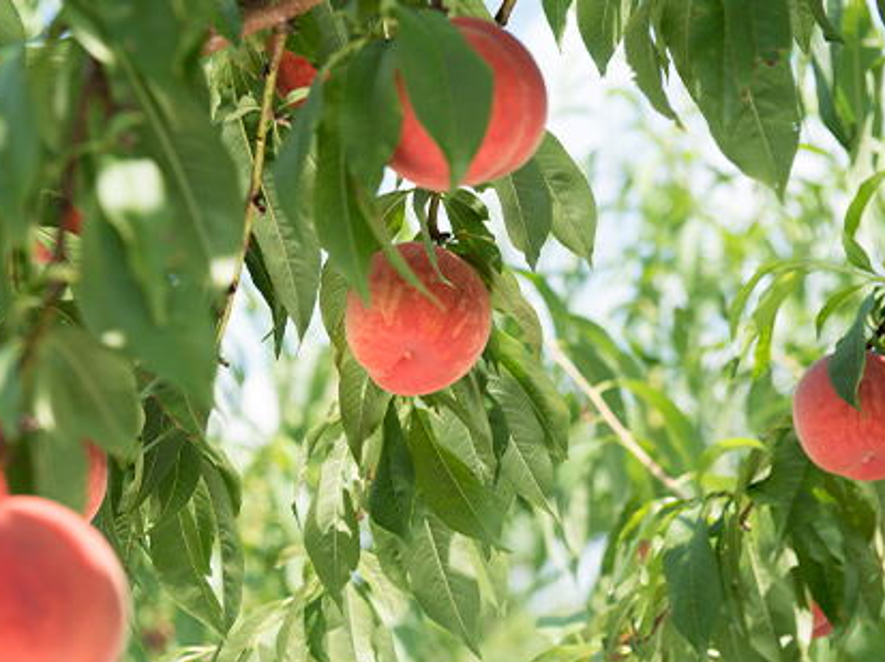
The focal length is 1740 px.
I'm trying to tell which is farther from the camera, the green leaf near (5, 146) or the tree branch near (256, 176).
the tree branch
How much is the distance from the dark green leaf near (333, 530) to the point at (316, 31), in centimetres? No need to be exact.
approx 31 centimetres
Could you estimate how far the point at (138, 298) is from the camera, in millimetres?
638 millimetres, roughly.
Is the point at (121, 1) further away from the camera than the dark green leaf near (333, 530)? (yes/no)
no
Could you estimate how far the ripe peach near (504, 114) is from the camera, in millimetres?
I'd estimate 799 millimetres.
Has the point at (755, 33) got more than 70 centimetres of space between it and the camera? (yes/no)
yes
